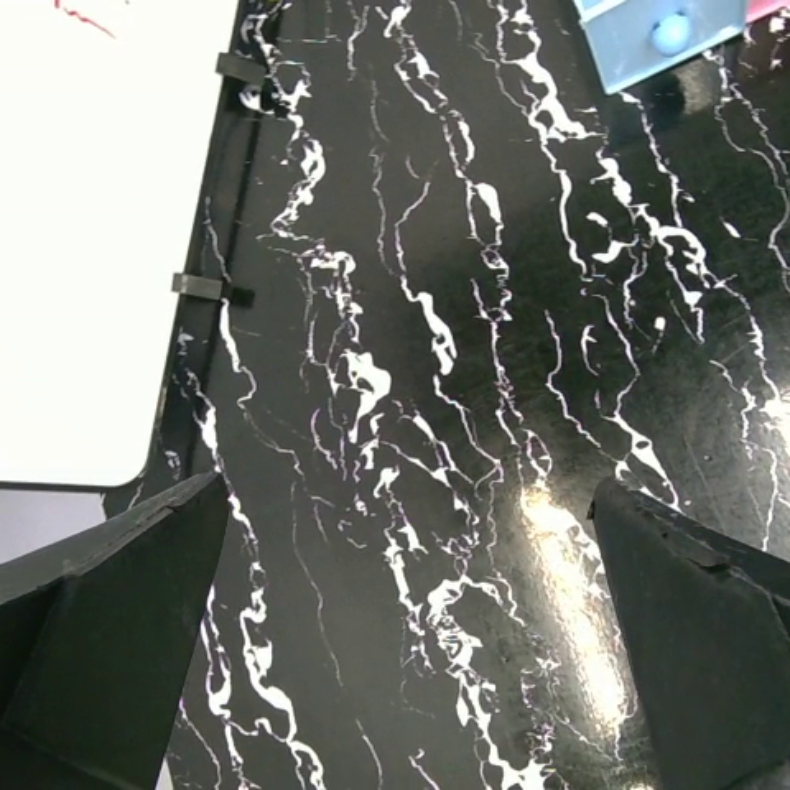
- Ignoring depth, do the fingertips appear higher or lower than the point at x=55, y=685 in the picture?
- Higher.
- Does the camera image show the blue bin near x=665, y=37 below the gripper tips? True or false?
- False.
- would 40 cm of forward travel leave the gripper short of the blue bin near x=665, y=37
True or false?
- False.
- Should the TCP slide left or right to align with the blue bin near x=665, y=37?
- Right.
